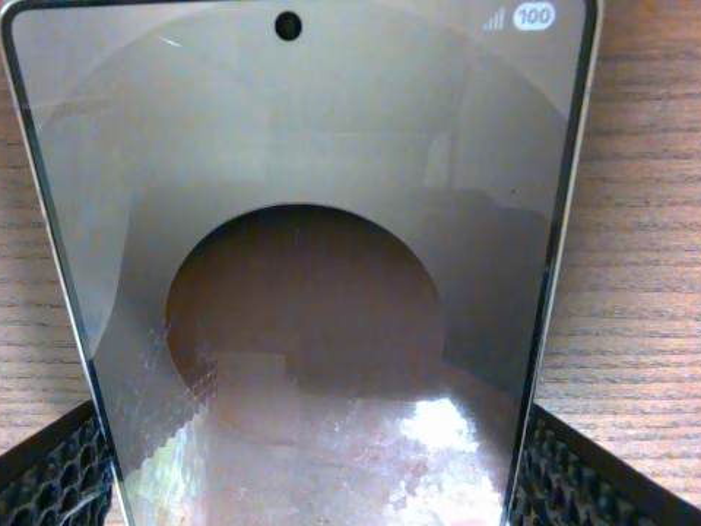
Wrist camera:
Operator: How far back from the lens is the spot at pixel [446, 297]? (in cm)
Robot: 8.3 centimetres from the camera.
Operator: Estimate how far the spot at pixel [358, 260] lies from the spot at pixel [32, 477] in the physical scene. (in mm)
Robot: Somewhere around 60 millimetres.
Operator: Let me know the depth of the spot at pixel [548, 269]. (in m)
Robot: Approximately 0.084 metres.
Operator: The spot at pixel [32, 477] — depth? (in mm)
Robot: 67 millimetres, roughly.
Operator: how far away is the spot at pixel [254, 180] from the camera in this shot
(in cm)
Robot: Roughly 7.3 centimetres from the viewpoint.
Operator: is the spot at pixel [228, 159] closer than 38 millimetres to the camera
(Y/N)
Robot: N
